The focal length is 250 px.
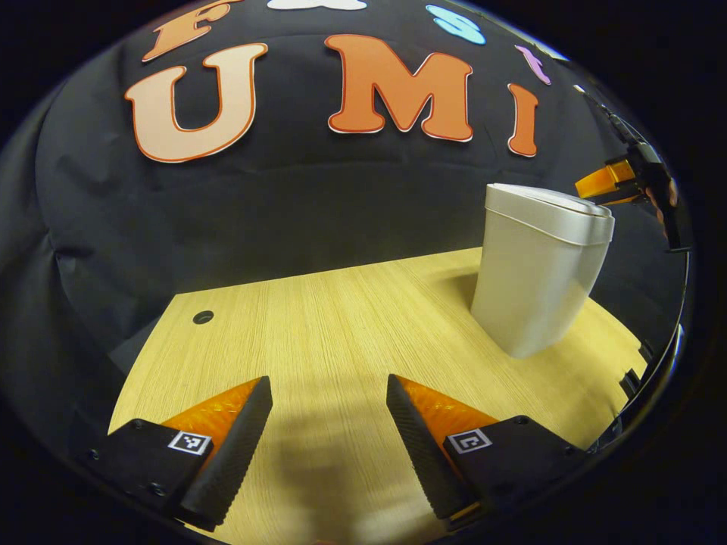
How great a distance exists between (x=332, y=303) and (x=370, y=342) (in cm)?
14.3

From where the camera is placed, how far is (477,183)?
0.554 m

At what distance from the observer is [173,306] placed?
1.584 feet

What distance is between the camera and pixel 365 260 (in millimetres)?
613

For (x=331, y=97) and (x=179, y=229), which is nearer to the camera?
(x=331, y=97)

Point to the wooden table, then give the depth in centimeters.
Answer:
(329, 333), 44.4 centimeters

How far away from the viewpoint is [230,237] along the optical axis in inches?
18.13

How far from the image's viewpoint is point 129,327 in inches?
15.59

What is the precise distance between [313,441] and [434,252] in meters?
0.587

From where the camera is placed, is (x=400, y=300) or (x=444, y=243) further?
(x=444, y=243)

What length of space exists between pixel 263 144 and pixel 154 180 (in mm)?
244

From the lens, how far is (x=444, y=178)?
0.525 meters

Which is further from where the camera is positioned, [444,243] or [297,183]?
[444,243]

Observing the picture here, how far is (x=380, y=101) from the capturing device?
1.218ft

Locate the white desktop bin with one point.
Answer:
(538,280)

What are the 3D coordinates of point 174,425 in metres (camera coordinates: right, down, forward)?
(-0.079, 0.078, 0.060)

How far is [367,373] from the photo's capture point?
36.4cm

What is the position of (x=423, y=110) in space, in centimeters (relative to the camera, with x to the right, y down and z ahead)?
(14.7, -39.4, 40.4)

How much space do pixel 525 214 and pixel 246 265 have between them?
565 mm
